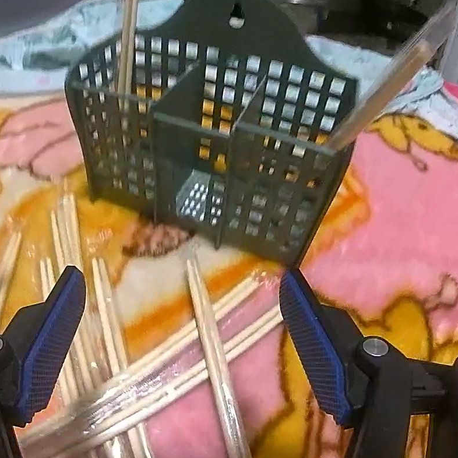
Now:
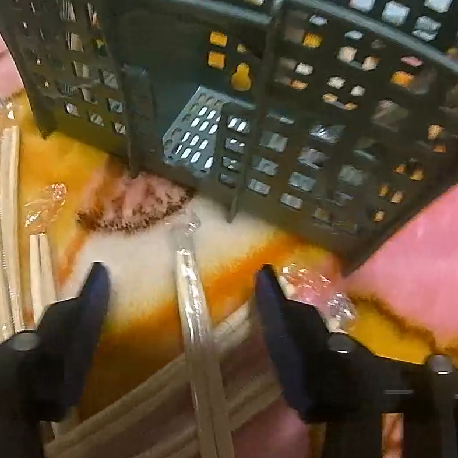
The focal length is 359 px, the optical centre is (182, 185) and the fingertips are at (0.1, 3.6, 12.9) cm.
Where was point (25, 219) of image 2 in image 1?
[87, 250]
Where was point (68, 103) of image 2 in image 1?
[115, 179]
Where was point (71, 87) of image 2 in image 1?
[120, 169]
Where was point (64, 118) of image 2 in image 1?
[109, 189]
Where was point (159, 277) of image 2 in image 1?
[177, 281]
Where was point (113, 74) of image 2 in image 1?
[151, 161]
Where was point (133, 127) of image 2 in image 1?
[159, 194]
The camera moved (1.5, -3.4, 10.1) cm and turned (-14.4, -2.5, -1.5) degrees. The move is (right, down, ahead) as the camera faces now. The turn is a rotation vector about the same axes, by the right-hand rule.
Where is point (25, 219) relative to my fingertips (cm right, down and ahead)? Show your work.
In image 1: (87, 250)
Lens distortion: too large to triangulate
Estimated depth: about 15.4 cm
Right of the camera: about -7.2 cm
Down from the camera: about 1.6 cm
Offset = (right, down, depth) - fingertips = (-7.2, 1.6, 15.4) - (0.1, 3.6, 12.9) = (-7.3, -2.0, 2.5) cm
Between the fingers? no
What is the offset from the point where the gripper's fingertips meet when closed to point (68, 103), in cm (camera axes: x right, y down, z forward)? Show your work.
In image 1: (115, 179)
Lens distortion: too large to triangulate
Estimated depth: about 15.6 cm
Right of the camera: about -5.2 cm
Down from the camera: about -3.8 cm
Offset = (right, down, depth) - fingertips = (-5.2, -3.8, 15.6) - (0.1, 3.6, 12.9) = (-5.3, -7.4, 2.7) cm
Between the fingers? no
